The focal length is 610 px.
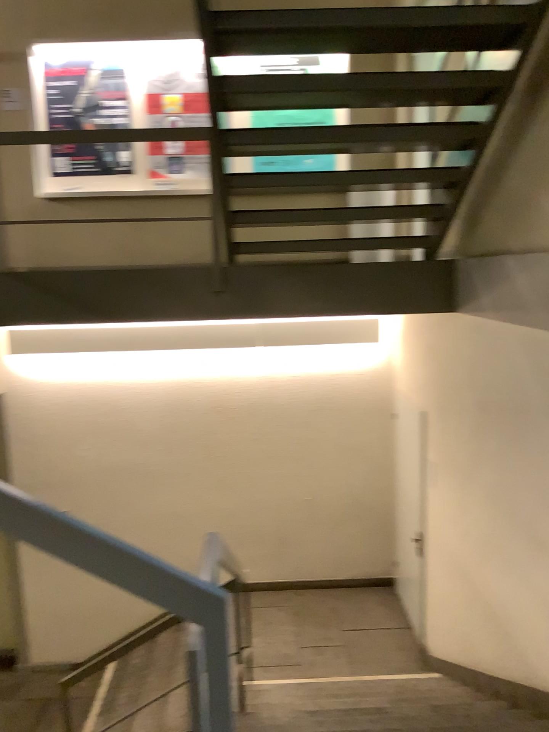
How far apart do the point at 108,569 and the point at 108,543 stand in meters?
0.05

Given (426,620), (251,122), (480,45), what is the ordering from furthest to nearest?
(426,620)
(251,122)
(480,45)

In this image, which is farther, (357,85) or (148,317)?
(148,317)

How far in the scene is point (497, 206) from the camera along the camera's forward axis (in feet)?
12.3

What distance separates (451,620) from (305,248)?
2470 mm

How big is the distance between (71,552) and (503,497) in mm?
3269

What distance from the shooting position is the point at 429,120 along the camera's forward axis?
3.29 m

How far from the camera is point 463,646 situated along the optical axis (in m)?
3.54

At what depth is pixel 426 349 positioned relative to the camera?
4.10 metres

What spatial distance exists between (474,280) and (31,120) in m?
2.97

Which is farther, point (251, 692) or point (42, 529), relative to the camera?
point (251, 692)

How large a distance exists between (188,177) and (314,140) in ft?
3.47

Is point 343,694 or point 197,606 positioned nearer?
point 197,606

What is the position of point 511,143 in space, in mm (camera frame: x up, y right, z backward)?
(1189, 1319, -3363)

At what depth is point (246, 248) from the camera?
4012 mm

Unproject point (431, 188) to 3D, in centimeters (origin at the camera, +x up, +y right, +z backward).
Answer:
(99, 92, -355)

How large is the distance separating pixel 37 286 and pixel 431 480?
291 cm

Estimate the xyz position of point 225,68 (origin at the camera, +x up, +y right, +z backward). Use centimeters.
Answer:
(133, -22, -280)

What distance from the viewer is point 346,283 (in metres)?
4.14

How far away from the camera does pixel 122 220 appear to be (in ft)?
13.2

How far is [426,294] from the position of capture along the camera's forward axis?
4098mm

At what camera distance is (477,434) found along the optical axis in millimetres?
3803

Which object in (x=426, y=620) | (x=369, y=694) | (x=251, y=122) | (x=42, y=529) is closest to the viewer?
(x=42, y=529)
